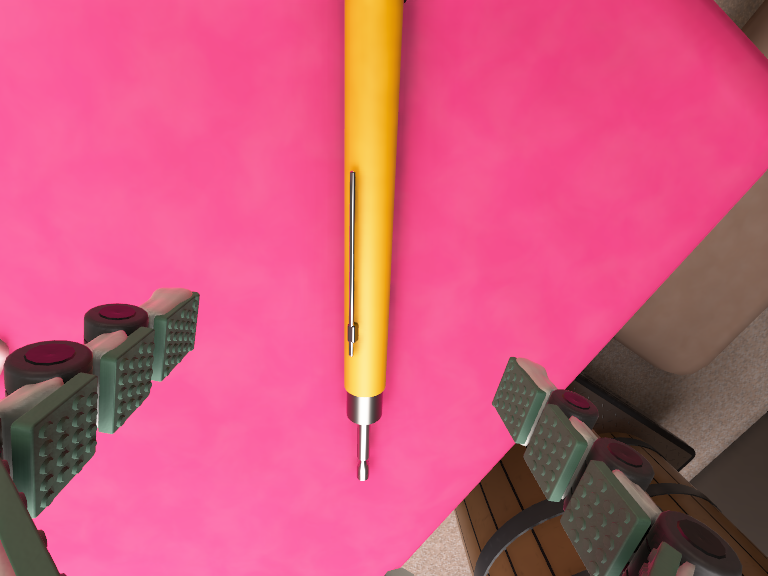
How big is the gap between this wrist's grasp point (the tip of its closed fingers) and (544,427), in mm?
68

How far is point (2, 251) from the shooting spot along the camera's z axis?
0.29 meters

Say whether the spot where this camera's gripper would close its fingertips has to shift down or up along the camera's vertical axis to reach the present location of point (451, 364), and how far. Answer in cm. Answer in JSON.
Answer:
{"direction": "down", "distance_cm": 4.4}

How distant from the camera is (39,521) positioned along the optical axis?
1.244ft

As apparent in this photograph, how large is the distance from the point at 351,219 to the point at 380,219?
0.067 ft

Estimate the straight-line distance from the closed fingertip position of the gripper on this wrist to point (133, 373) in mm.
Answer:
72

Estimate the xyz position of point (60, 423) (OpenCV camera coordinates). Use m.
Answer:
(-0.062, 0.026, 0.075)

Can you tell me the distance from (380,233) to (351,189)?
1.45 inches

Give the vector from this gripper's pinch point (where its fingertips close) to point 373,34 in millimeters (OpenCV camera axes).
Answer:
(4, -173, 82)

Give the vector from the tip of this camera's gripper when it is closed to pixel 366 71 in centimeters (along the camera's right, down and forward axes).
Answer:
(0.0, -15.5, 8.9)

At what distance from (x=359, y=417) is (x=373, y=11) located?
0.29 metres

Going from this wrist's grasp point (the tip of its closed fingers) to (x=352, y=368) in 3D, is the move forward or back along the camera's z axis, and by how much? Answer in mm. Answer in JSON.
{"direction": "forward", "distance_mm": 169}

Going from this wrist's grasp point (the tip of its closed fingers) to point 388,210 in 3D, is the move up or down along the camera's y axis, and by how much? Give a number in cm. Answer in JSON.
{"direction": "up", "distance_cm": 7.8}

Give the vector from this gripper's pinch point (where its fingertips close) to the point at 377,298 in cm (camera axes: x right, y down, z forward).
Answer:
(0.5, -1.6, 14.5)

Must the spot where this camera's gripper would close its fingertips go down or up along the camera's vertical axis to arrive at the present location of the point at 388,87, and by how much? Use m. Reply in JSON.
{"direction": "up", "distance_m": 0.149}

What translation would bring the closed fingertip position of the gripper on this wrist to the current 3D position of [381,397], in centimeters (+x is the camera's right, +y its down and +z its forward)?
(0.8, 7.1, 19.0)

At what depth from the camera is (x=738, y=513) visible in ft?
4.26

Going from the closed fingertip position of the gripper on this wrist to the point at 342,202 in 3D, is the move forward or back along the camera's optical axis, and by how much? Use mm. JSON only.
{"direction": "forward", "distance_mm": 149}

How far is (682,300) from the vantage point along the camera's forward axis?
35.53 inches

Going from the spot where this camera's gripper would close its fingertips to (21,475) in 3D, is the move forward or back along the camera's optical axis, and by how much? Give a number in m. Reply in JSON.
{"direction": "back", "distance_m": 0.076}
